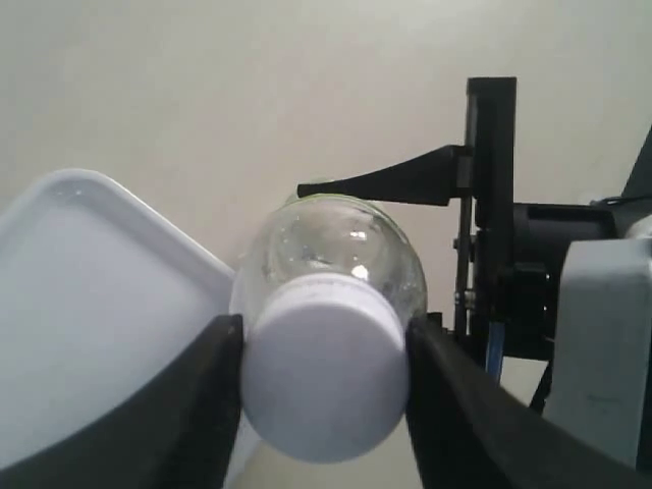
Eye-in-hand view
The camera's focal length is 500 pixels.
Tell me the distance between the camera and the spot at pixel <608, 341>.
It's about 0.136 metres away.

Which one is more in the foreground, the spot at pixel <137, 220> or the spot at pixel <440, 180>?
The spot at pixel <440, 180>, I think.

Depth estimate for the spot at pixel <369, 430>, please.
Close to 0.072 metres.

